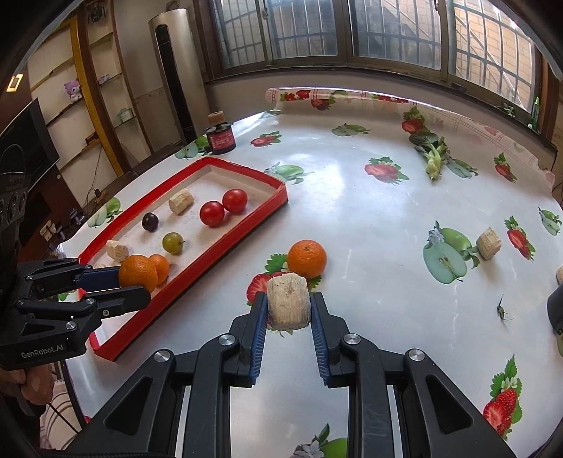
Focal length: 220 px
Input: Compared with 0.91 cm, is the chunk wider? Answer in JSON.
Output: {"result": true}
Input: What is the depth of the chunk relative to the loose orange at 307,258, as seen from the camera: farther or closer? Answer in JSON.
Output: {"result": "closer"}
